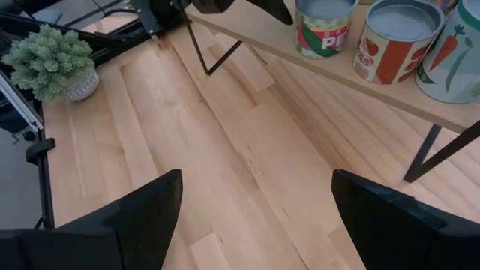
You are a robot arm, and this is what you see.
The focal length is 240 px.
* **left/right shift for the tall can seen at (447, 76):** 18 cm right
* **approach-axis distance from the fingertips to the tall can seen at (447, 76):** 13 cm
